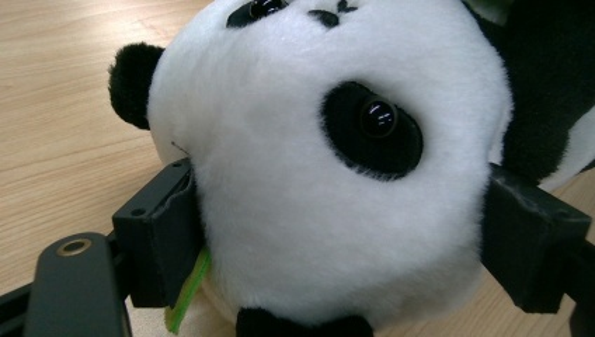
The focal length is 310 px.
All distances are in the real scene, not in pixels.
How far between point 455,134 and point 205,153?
63 mm

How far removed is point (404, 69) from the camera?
7.3cm

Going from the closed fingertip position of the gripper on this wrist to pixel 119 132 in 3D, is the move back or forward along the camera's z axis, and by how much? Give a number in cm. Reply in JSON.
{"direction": "forward", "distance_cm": 5.7}

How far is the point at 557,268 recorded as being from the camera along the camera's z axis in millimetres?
62

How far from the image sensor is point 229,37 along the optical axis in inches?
3.12

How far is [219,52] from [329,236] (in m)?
0.055

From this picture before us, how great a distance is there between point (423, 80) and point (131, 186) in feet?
0.465

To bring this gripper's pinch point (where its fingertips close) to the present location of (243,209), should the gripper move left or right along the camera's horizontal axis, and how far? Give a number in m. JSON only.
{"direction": "left", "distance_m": 0.023}

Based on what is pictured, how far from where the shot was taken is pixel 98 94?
0.185m

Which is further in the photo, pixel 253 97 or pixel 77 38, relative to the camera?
pixel 77 38

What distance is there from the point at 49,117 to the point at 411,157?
19.3 cm

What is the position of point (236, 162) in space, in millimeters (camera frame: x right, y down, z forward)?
(-15, -2, 74)

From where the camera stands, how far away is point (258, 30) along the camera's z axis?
0.081m

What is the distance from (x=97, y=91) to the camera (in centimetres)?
18.6

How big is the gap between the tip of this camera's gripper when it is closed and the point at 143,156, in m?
0.106

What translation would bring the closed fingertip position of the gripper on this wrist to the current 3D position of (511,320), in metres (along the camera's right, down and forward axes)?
(0.092, 0.065, 0.030)

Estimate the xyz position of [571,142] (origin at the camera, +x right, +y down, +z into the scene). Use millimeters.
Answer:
(78, -7, 85)

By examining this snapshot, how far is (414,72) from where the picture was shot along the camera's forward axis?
72 mm

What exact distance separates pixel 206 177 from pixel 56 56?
0.192m

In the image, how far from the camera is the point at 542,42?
8.1 cm

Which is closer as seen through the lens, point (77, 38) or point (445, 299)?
point (445, 299)

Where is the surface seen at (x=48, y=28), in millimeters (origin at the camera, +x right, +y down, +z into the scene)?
(-176, -99, 214)

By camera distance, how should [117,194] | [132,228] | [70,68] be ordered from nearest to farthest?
[132,228], [117,194], [70,68]

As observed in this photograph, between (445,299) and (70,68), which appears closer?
(445,299)

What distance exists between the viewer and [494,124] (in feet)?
0.270

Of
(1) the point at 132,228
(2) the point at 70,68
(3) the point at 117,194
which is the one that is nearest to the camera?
(1) the point at 132,228
